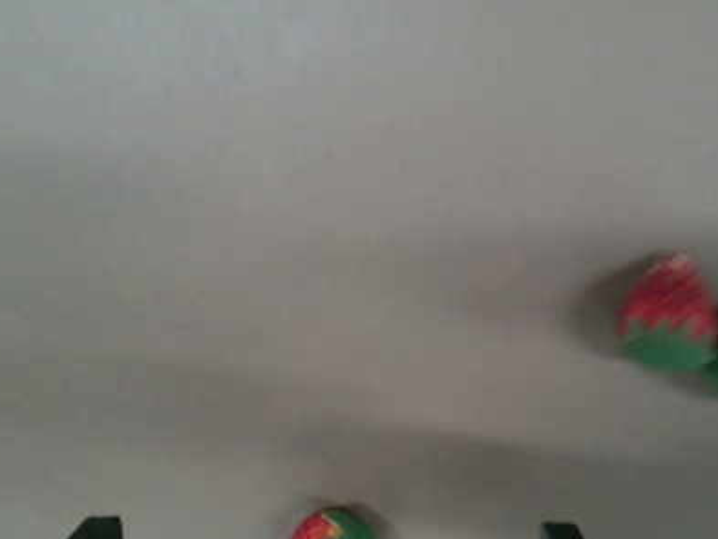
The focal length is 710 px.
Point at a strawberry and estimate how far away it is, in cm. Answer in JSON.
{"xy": [669, 329], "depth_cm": 21.0}
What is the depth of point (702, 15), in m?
0.210
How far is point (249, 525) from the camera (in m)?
0.275
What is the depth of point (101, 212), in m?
0.254
